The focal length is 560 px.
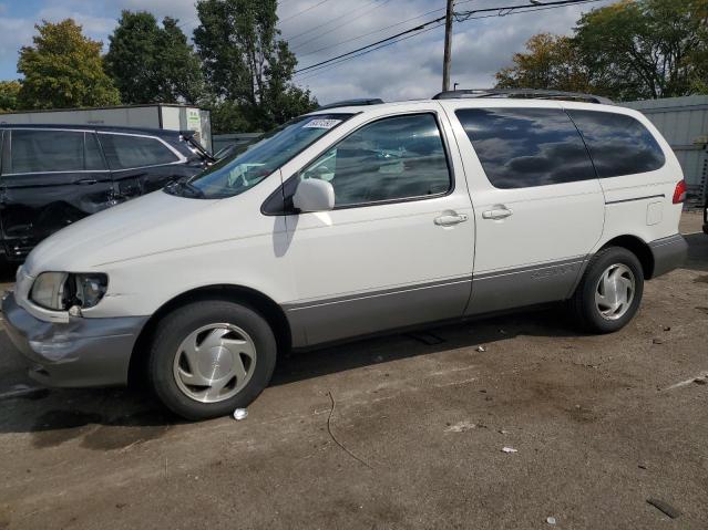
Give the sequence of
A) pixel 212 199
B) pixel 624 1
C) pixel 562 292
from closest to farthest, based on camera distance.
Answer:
1. pixel 212 199
2. pixel 562 292
3. pixel 624 1

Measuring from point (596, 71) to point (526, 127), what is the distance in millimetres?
43896

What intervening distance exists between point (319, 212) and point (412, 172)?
0.73 m

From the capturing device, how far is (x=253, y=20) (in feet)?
144

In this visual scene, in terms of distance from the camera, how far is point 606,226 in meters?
4.33

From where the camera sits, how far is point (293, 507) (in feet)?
8.30

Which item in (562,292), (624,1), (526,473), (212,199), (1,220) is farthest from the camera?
(624,1)

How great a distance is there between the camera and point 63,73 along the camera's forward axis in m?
38.4

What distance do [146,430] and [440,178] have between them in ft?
7.83

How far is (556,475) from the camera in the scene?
2.73 meters

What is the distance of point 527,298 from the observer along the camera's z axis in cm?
419

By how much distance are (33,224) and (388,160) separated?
4.53 meters

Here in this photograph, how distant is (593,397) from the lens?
355 cm

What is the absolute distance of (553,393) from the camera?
11.9 ft

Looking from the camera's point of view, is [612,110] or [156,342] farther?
[612,110]

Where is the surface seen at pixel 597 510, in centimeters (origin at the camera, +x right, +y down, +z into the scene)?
(107, 108, 246)

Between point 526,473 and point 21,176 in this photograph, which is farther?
point 21,176

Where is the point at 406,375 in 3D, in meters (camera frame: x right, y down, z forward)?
(0.36, 0.77, 3.90)

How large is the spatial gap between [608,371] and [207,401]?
272cm

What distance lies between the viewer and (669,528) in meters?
2.34

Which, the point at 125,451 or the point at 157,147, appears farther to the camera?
the point at 157,147

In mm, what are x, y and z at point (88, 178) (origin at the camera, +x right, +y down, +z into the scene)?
(-3031, -985, 6414)

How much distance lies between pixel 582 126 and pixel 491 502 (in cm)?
307
